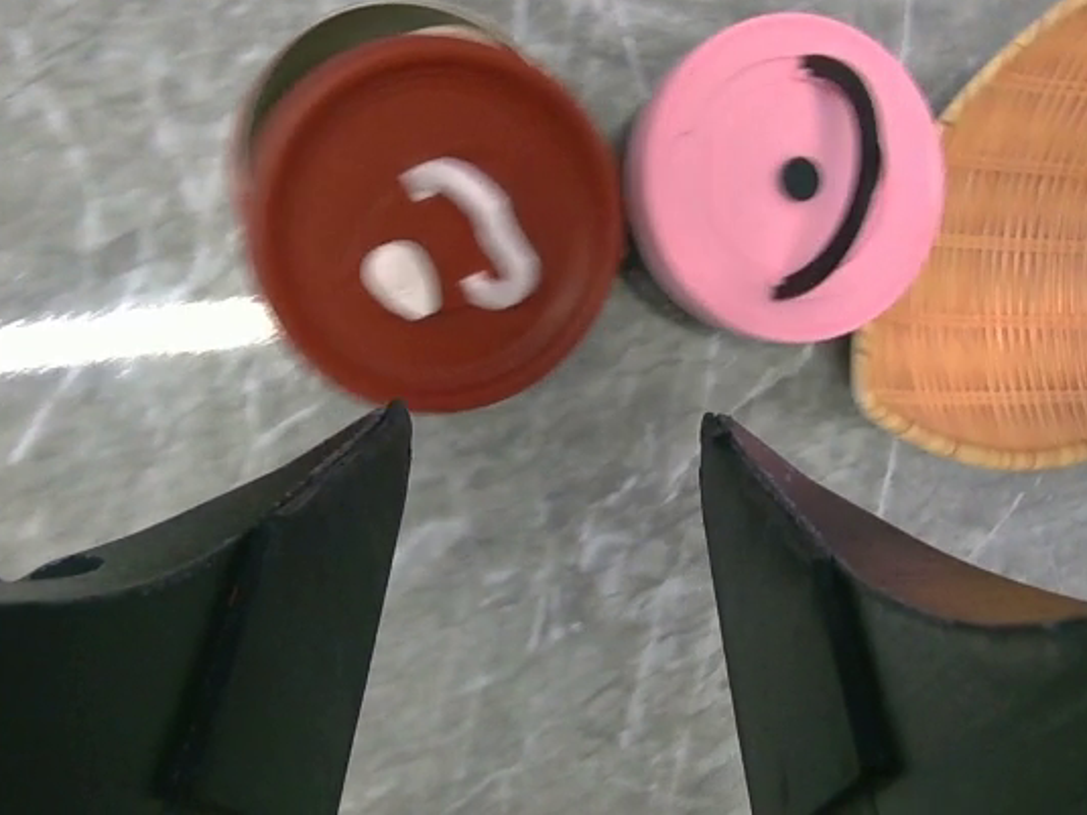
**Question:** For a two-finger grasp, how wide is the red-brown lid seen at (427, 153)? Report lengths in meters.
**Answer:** It measures about 0.112 meters.

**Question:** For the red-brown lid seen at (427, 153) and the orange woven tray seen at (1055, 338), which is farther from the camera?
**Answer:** Probably the orange woven tray.

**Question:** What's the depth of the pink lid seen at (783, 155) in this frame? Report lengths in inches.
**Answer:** The depth is 11.6 inches.

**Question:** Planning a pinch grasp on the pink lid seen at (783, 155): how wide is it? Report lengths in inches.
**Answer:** I'd put it at 4.8 inches.

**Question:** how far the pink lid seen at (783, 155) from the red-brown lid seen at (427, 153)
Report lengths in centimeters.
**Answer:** It's about 13.6 centimeters.

